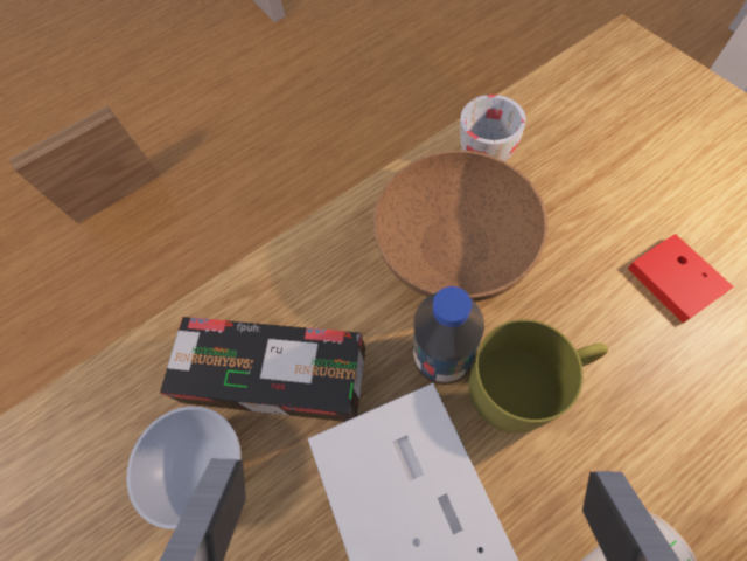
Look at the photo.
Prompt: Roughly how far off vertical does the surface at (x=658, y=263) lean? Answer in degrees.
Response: 90

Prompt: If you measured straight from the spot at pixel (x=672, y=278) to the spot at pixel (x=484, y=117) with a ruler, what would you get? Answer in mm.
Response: 286

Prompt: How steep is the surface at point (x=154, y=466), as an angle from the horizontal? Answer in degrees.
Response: 54

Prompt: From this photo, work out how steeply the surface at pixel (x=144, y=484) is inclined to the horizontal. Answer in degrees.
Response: 66

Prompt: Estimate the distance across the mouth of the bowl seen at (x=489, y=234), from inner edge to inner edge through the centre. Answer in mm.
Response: 176

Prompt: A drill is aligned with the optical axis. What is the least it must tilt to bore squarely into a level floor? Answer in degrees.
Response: 25

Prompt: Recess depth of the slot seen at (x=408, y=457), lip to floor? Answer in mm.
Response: 5

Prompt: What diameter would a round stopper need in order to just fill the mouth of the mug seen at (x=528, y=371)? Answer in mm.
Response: 87

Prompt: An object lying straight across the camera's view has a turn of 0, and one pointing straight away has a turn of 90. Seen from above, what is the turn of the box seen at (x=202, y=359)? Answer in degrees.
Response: 7

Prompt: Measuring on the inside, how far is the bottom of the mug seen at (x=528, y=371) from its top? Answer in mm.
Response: 76

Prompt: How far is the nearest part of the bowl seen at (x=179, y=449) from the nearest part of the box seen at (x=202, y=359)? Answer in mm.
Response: 7

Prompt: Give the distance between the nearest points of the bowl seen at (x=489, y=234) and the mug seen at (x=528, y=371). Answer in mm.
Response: 37

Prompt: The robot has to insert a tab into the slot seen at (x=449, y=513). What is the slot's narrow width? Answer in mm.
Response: 9

